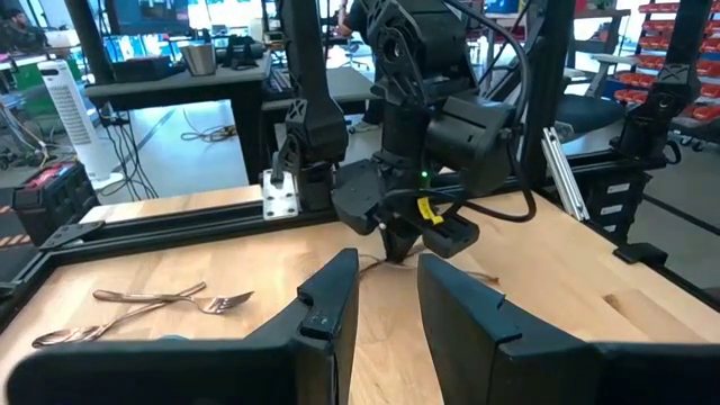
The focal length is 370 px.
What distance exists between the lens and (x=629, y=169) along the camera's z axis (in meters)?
0.639

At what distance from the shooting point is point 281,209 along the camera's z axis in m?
0.553

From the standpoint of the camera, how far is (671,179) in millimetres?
2247

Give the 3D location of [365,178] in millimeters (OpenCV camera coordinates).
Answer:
(2, -29, 382)

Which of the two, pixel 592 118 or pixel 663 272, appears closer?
pixel 663 272

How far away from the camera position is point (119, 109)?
3.130 feet

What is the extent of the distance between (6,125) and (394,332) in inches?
180.52

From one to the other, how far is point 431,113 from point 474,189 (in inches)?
3.01

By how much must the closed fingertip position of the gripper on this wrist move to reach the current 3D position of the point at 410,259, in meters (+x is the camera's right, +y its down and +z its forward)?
(0.050, 0.049, 0.355)

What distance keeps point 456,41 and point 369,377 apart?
30.5 centimetres

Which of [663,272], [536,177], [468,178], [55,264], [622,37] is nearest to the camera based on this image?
[468,178]

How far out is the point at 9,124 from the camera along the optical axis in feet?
11.069

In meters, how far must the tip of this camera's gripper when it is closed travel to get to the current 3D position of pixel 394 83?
0.247

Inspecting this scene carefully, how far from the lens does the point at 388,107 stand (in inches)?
13.42

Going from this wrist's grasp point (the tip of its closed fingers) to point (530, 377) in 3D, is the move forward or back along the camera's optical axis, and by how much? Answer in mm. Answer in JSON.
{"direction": "back", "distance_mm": 58}

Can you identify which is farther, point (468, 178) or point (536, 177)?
point (536, 177)

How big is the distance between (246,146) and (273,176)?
48.4 centimetres

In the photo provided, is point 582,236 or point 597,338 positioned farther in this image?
point 582,236

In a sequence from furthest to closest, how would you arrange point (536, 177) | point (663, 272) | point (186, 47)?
point (186, 47) > point (536, 177) > point (663, 272)

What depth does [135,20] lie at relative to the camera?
905 mm

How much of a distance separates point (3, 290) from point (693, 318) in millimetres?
738

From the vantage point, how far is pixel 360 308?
1.290 ft

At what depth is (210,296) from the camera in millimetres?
422

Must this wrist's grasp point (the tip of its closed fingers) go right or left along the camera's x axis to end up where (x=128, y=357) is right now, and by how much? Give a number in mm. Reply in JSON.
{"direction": "left", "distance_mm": 32}

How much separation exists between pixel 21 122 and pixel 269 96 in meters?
3.882

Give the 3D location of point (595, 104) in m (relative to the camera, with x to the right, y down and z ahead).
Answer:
(1.342, -0.590, 2.084)

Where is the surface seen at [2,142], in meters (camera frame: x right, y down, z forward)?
(-3.328, -0.590, 3.335)
